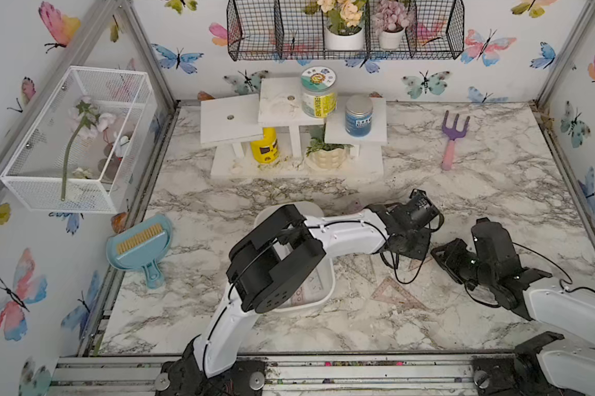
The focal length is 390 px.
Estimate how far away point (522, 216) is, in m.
0.99
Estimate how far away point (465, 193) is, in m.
1.03
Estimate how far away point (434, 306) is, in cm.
84.9
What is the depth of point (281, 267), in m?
0.52
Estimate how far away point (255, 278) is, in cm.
52.3
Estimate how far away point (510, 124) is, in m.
1.19
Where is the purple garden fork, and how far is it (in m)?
(453, 133), 1.164 m
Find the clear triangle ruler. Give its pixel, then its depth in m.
(363, 263), 0.908 m
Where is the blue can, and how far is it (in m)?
(359, 108), 0.898 m
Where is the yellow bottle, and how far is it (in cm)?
(265, 150), 102.5 cm
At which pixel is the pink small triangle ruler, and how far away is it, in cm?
(410, 300), 85.6 cm
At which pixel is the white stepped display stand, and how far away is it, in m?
(266, 132), 0.979 m
